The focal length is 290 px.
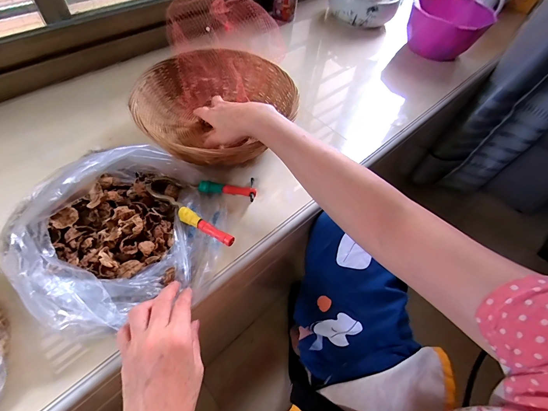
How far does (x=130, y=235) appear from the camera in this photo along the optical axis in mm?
348

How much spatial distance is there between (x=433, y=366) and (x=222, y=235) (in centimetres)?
32.1

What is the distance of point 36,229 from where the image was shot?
11.66 inches

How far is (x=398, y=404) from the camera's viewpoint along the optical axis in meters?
0.347

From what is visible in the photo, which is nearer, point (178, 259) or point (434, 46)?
point (178, 259)

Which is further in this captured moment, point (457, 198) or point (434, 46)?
point (457, 198)

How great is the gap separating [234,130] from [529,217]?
1.345 meters

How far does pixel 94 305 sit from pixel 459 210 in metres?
1.416

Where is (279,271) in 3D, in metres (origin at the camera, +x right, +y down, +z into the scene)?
(0.013, 0.200, 0.860)

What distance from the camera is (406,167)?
3.948 ft

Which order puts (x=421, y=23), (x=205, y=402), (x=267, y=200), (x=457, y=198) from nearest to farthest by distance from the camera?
(x=267, y=200), (x=205, y=402), (x=421, y=23), (x=457, y=198)

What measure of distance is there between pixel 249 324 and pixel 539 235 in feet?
4.094

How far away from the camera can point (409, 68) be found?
87.8cm

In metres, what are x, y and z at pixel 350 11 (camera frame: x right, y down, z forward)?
(0.215, -0.553, 0.829)

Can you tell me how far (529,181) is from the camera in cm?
107.1

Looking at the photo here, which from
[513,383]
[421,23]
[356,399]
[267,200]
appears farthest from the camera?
[421,23]

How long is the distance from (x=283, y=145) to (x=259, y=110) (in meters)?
0.060

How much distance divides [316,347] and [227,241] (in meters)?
0.234

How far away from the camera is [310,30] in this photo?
1194 mm

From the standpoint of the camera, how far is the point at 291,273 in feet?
2.823

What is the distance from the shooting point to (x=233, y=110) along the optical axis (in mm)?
389

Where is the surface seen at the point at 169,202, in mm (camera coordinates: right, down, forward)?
(-146, -4, 394)
